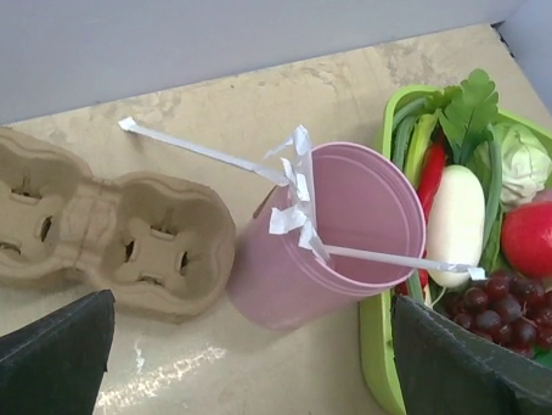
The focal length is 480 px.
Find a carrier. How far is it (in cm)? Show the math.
Position in the image: (62, 223)
Opposite edges: (57, 285), (82, 161)
Span in pixels = sqrt((82 - 57)**2 + (285 - 161)**2) = 126 px
Physical span ~ 9.1 cm
Distance from the camera = focal length * physical span / span in pixels = 480 * 9.1 / 126 = 34.7 cm
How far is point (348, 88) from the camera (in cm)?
57.5
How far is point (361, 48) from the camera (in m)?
0.609
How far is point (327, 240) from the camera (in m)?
0.433
